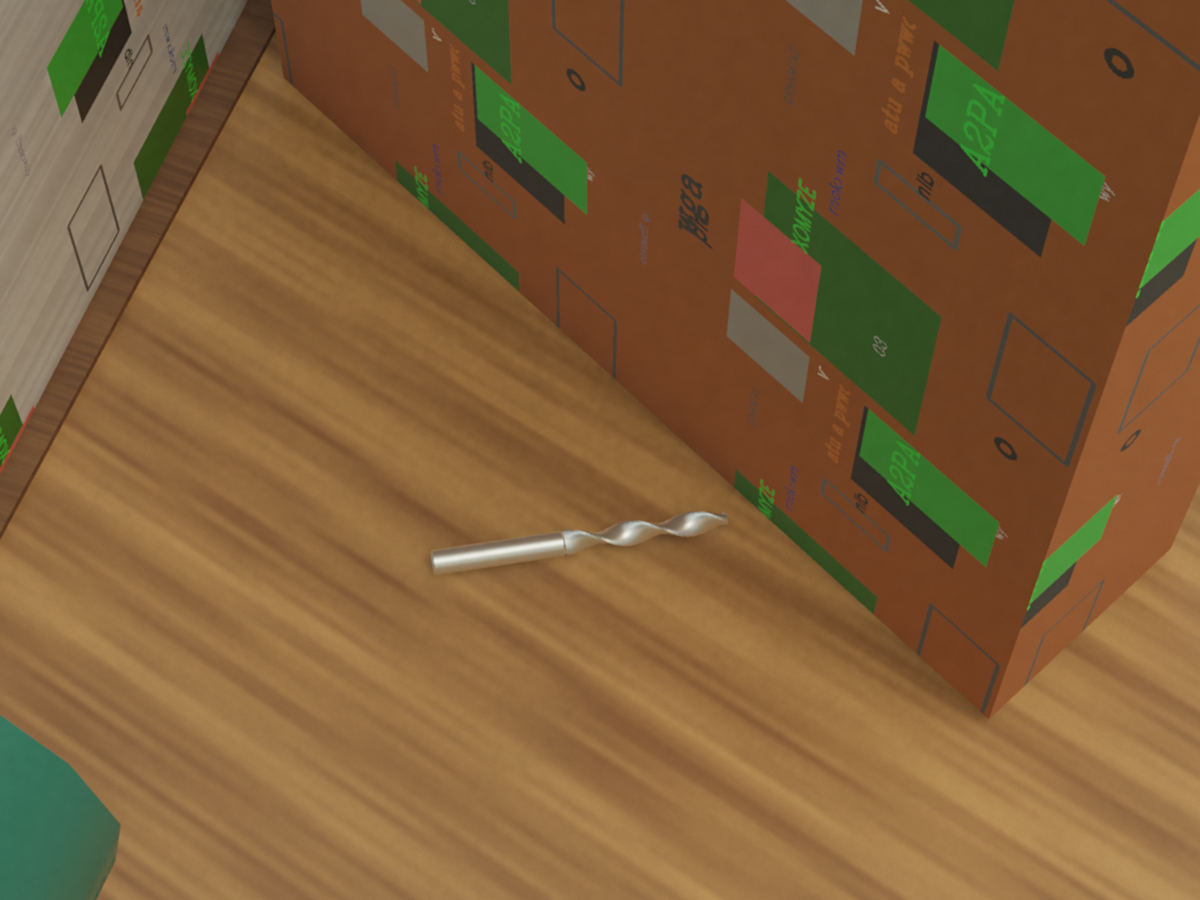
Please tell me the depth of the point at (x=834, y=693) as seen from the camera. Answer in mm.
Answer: 496 millimetres
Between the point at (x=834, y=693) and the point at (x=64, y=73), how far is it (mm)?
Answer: 186 millimetres
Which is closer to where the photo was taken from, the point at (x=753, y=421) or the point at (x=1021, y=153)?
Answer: the point at (x=1021, y=153)
